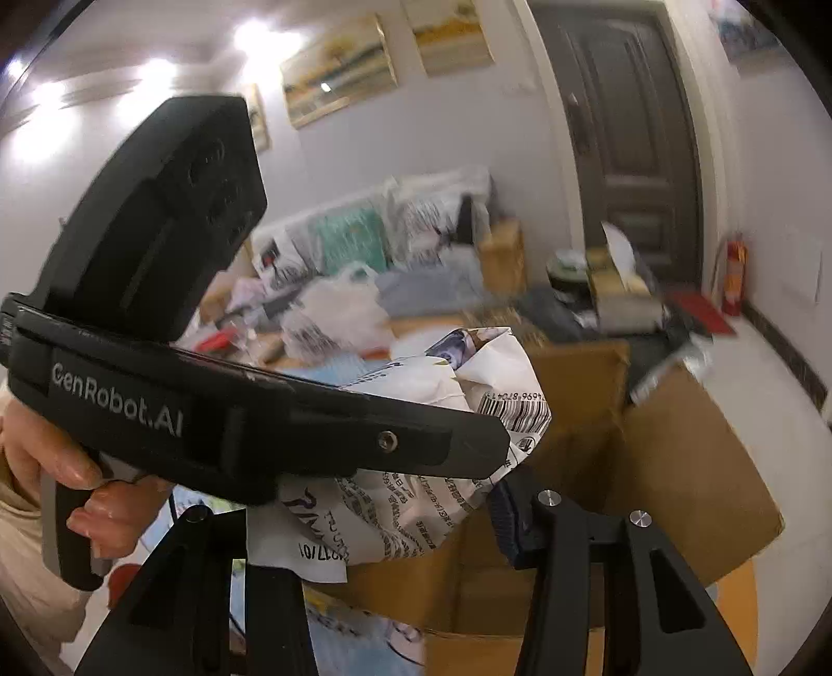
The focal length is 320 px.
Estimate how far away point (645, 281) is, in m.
0.34
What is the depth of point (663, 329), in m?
0.33
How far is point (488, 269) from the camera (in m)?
1.09
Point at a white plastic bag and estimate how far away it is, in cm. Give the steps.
Pixel: (337, 312)
Edges: (322, 277), (342, 354)
Apparent size = √((342 - 322)² + (354 - 277)²) = 80 px
True size ≈ 15.5 cm
Distance from the camera = focal length · true size / apparent size = 320 · 15.5 / 80 = 62.0 cm
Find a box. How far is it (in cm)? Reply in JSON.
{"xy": [649, 467], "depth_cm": 16.6}
